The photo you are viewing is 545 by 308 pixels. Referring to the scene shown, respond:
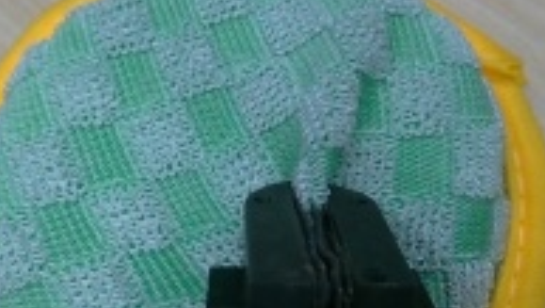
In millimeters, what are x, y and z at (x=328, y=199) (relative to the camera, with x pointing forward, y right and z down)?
(101, 9, 8)

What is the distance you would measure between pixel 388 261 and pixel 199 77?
5.7 cm

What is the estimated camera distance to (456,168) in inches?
4.56

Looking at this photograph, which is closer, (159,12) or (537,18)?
(159,12)

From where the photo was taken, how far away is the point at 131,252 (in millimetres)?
105

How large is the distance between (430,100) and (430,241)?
1.06 inches

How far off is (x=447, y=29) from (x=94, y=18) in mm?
72

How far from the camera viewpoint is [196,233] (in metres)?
0.107

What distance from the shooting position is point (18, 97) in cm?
12.3

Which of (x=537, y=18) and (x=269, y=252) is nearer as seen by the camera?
(x=269, y=252)

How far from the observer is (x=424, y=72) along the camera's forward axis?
0.398ft

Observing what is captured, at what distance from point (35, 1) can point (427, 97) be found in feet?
0.337

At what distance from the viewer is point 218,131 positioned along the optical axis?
0.378 feet

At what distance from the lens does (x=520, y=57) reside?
0.491 feet

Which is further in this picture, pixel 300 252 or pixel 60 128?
pixel 60 128

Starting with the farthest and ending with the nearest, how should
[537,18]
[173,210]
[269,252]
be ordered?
[537,18] → [173,210] → [269,252]

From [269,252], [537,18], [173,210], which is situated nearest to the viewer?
[269,252]

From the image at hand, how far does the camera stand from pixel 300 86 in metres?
0.114

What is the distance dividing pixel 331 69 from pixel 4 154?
0.210 feet

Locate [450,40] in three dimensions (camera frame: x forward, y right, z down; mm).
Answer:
(125, 35, -22)

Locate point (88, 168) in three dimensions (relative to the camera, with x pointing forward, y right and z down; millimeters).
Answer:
(112, -34, 3)

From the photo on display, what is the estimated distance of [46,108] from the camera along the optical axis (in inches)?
4.68
